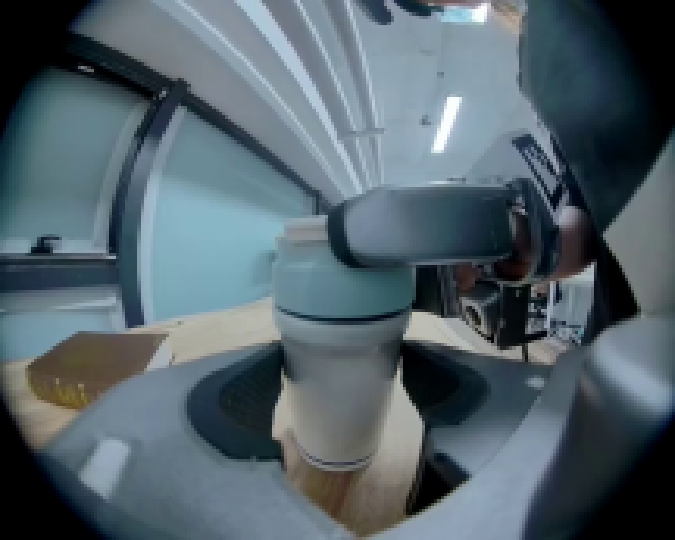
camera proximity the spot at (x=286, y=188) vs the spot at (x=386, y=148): The spot at (x=286, y=188).
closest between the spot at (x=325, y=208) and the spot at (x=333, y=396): The spot at (x=333, y=396).
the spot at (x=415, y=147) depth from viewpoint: 2.53 m.
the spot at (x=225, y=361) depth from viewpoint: 0.06 m.
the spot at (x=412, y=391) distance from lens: 0.07 m.
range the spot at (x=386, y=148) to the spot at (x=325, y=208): 1.98 m.
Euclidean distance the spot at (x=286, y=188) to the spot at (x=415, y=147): 2.81 m.
